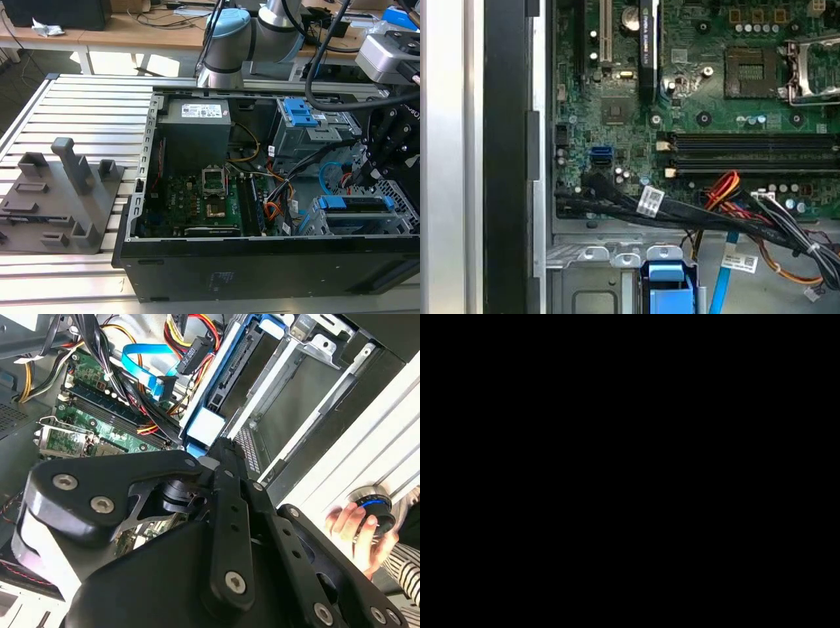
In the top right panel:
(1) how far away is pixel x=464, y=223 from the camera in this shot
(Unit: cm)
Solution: 37.2
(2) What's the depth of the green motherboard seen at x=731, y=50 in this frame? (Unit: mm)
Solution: 368
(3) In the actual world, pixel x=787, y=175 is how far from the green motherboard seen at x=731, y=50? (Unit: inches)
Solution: 4.4
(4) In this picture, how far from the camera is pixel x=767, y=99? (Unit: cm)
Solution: 36.4
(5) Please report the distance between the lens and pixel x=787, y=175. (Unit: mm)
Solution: 348
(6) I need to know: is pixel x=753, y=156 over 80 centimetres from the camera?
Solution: No
